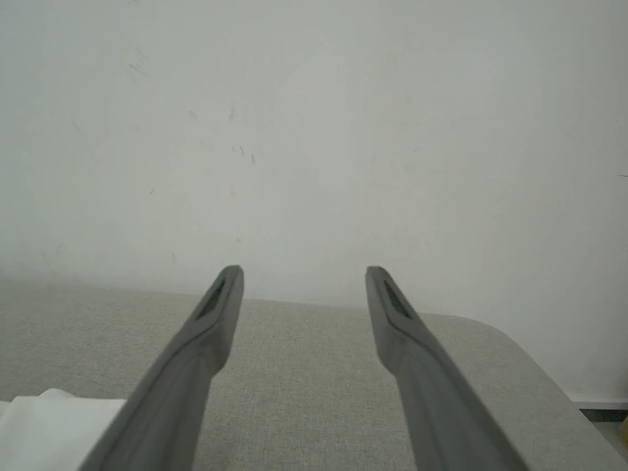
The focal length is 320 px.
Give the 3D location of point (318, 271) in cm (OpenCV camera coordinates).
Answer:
(0.7, 6.4, 56.6)

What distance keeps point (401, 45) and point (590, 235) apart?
460mm

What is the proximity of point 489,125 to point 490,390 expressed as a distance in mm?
360

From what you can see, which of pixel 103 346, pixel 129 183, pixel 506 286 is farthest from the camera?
pixel 506 286

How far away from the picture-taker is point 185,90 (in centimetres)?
44.0

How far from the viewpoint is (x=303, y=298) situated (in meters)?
0.59

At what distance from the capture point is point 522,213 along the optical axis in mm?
534

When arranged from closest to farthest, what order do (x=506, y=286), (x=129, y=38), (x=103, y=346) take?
(x=103, y=346) < (x=129, y=38) < (x=506, y=286)

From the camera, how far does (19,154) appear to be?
477 mm

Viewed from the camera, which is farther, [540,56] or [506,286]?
[506,286]

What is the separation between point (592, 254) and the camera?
56.8 centimetres

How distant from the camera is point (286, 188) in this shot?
1.646ft

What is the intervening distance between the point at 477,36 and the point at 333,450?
1.678ft

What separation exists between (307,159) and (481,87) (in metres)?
0.27

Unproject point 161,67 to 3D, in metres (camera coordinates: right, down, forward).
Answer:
(-0.208, -0.230, 0.428)

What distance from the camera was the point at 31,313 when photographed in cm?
37.6

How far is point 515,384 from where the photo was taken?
0.36m

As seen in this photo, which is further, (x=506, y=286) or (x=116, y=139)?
(x=506, y=286)

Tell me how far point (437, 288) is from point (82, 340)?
538 millimetres

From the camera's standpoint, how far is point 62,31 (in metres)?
0.41

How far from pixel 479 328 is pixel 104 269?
622 mm

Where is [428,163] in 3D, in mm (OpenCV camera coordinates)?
(174, -111, 493)
